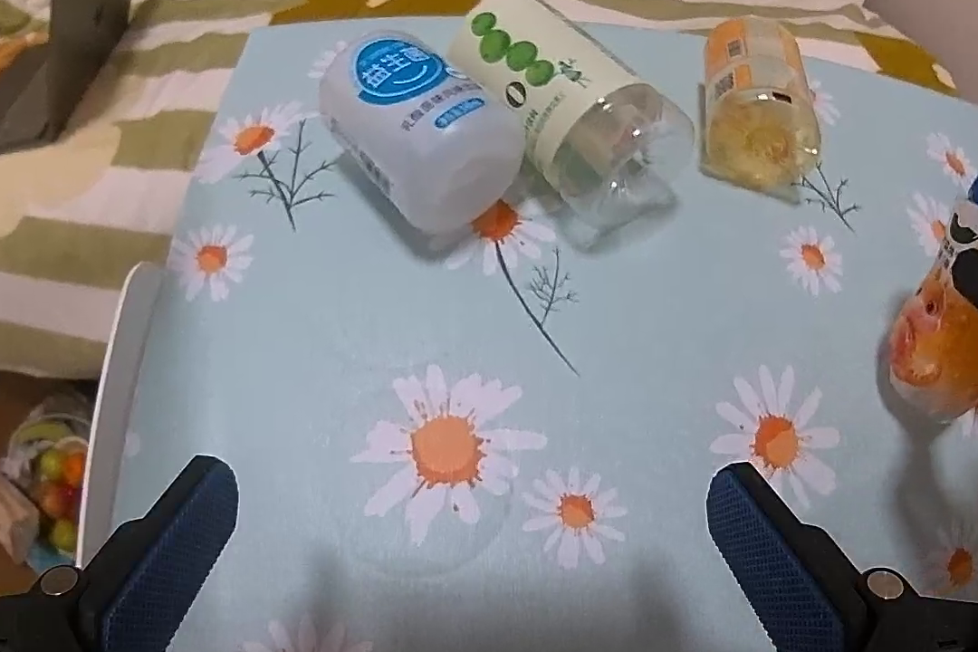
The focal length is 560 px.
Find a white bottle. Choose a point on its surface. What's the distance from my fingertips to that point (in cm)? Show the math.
Where the fingertips would meet: at (474, 449), depth ≈ 13.1 cm
White bottle: at (431, 139), depth ≈ 19.4 cm
Ahead = object depth - fingertip depth = 19.4 - 13.1 = 6.3 cm
Right of the fingertips ≈ -1.5 cm
Down from the fingertips ≈ -9.3 cm
Distance = sqrt(ahead^2 + right^2 + down^2) = sqrt(6.3^2 + (-1.5)^2 + (-9.3)^2) = 11.3 cm
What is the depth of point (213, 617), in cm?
16.1
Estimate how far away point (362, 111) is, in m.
0.204
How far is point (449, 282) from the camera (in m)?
0.230
